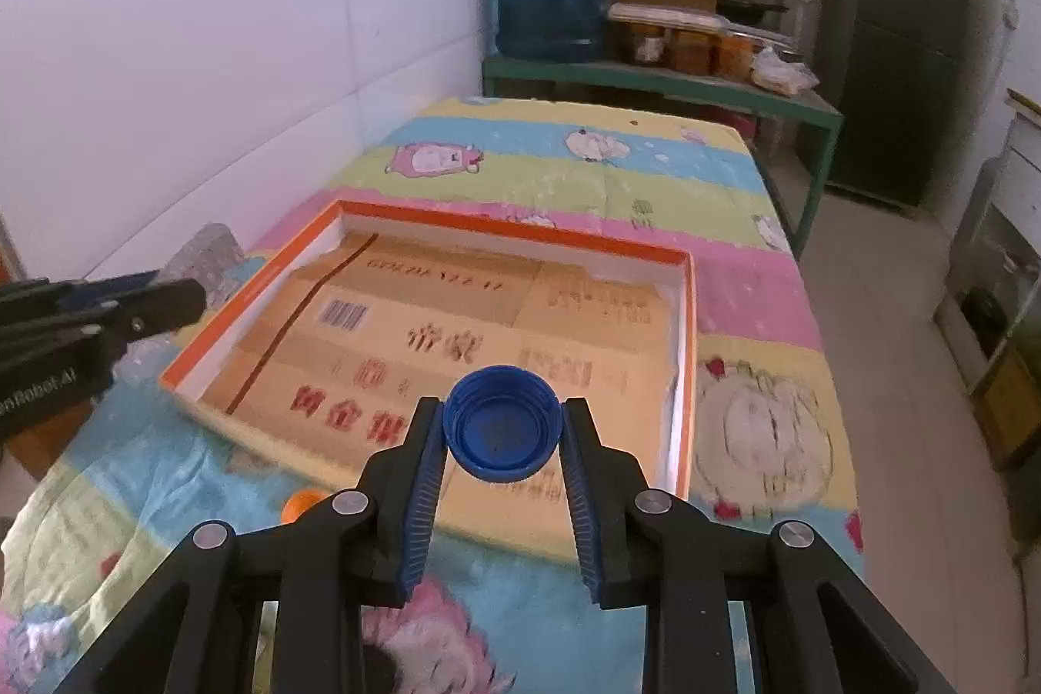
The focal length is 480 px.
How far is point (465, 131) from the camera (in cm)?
62.4
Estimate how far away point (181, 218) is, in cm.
33.1
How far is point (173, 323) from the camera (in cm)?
14.8
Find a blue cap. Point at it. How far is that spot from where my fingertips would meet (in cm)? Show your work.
Where the fingertips would meet: pixel (510, 418), depth ≈ 12.9 cm
Blue cap: pixel (499, 415), depth ≈ 11.9 cm
Forward = object depth - fingertip depth = 11.9 - 12.9 = -1.0 cm
Right of the fingertips ≈ -0.3 cm
Down from the fingertips ≈ -0.4 cm
Straight-line distance = √(forward² + right² + down²) = √((-1.0)² + (-0.3)² + (-0.4)²) = 1.1 cm
